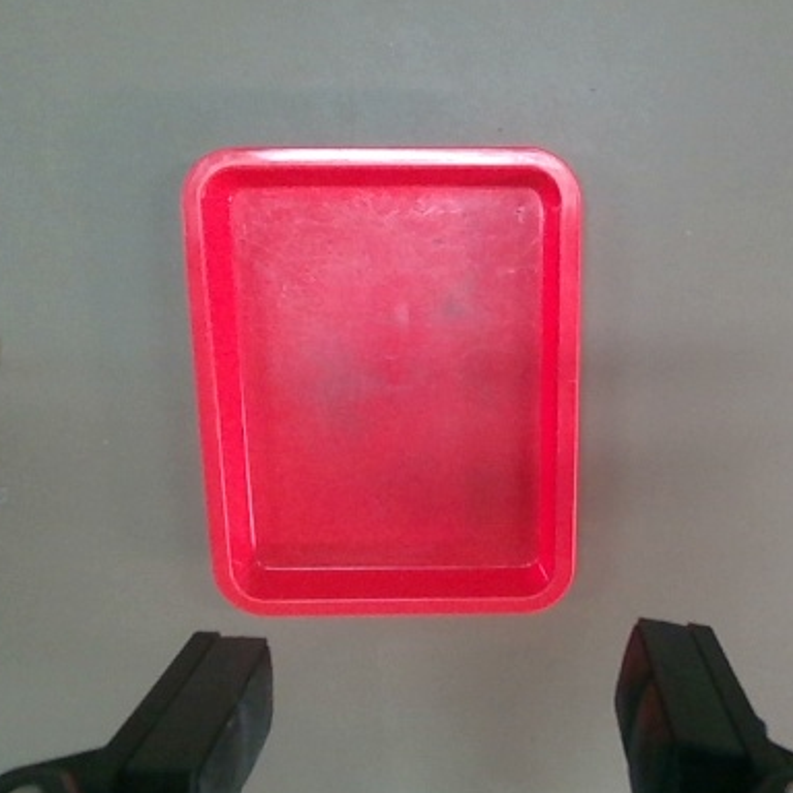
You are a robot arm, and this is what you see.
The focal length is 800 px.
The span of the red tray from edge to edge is 266 millimetres.
